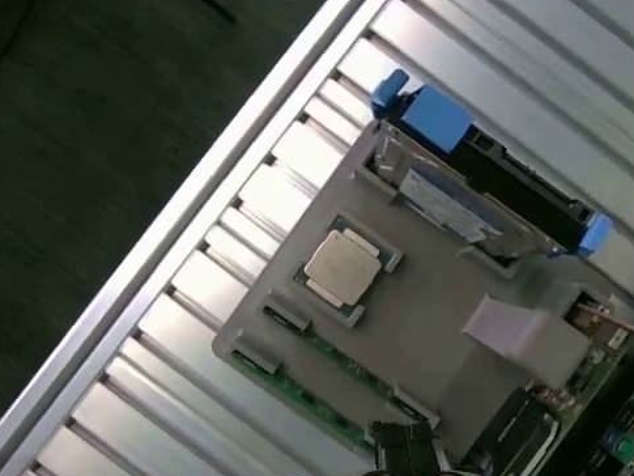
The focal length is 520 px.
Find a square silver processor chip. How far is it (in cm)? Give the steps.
Pixel: (345, 264)
Edges: (323, 296), (363, 240)
Apparent size = sqrt((363 - 323)^2 + (296 - 240)^2) = 69 px
Physical size ≈ 4.8 cm
Depth = focal length * physical size / apparent size = 520 * 4.8 / 69 = 36.2 cm
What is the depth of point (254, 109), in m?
0.381
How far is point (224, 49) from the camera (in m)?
1.244
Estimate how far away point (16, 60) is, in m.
1.234
